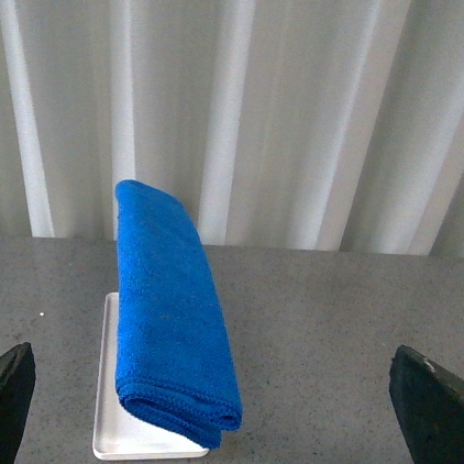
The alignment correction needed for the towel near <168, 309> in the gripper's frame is 0.8 cm left and 13.2 cm down.
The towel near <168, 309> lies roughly 24.8 cm from the fingertips.
